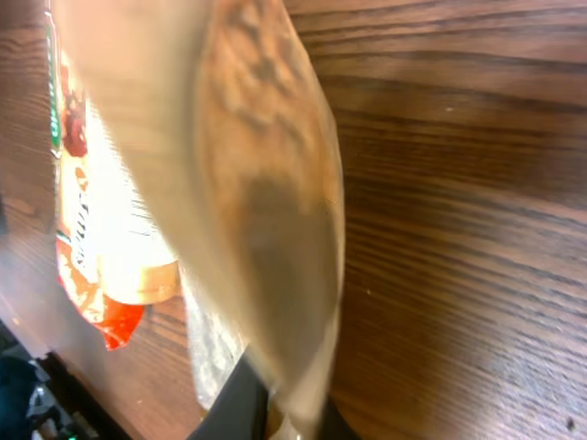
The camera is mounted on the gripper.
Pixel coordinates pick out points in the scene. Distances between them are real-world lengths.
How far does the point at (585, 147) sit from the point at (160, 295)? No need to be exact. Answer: It's about 18cm.
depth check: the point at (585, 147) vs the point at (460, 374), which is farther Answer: The point at (460, 374), it's more distant.
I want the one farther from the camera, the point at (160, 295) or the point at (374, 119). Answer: The point at (160, 295), it's more distant.
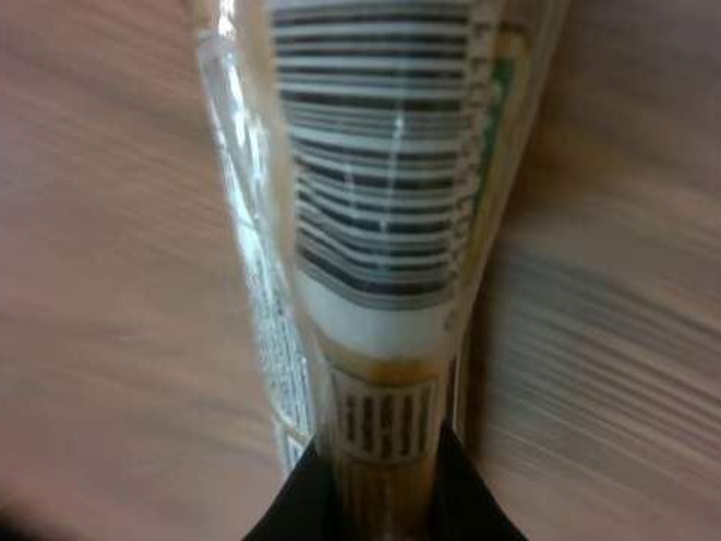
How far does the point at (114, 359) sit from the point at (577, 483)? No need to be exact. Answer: It's about 16cm.
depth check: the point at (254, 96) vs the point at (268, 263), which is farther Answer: The point at (268, 263), it's more distant.
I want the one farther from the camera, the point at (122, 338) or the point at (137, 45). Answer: The point at (122, 338), it's more distant.
